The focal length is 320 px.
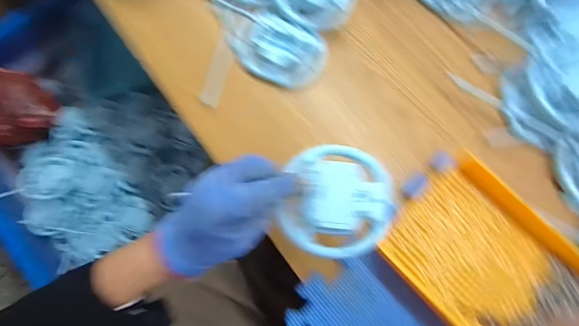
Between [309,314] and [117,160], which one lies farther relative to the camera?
[117,160]

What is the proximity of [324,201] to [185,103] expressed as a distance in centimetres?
25.3

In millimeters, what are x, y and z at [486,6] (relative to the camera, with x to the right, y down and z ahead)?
(267, -212, 440)

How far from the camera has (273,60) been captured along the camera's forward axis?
0.410 m

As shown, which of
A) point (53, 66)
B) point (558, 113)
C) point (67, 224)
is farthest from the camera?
point (53, 66)

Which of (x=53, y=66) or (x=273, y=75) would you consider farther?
(x=53, y=66)

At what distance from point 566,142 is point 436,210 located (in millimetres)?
180

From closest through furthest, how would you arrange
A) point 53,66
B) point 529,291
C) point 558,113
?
point 529,291 → point 558,113 → point 53,66

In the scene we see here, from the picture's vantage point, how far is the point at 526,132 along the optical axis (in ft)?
1.301

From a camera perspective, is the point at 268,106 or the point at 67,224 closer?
the point at 268,106

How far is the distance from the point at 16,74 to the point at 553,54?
3.654 ft

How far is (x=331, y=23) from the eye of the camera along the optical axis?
0.415m

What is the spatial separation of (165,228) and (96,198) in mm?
571

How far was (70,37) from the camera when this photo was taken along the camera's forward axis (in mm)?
961

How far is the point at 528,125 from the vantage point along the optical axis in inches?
15.59

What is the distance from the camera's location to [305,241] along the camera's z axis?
28.6 centimetres

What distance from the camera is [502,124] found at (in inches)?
15.79

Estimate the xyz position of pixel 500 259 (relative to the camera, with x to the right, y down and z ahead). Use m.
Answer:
(0.229, 0.105, 0.351)

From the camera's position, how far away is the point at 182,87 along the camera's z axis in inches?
17.22

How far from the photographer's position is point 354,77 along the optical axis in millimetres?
423

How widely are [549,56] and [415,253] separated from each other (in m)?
0.293

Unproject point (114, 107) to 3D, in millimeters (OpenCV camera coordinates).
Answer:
(-479, -153, 890)
